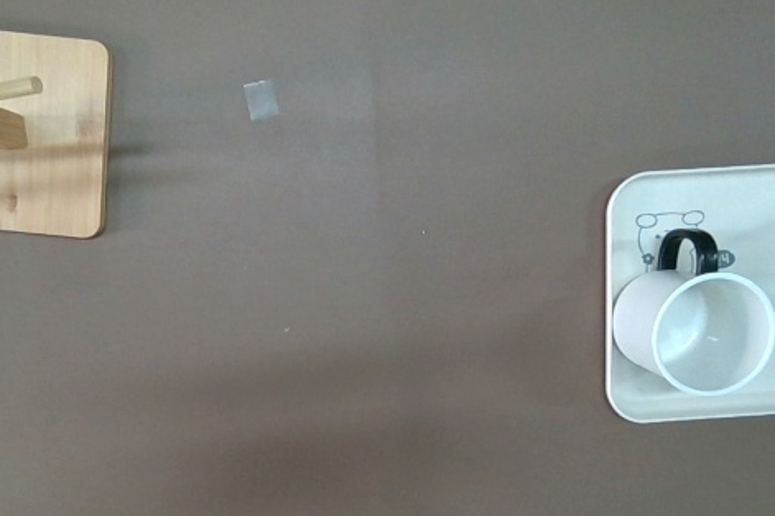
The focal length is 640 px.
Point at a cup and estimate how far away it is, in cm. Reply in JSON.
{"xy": [698, 329], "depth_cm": 56.0}
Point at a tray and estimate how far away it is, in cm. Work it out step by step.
Location: (749, 206)
Edge pixels: (723, 168), (723, 416)
Size in the image = 416 - 168 = 248 px
True size ~ 21.9 cm
Distance = focal length * true size / size in the image = 640 * 21.9 / 248 = 56.5 cm
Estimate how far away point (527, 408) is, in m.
0.567
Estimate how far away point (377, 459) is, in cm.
57.2
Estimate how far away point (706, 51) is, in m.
0.523
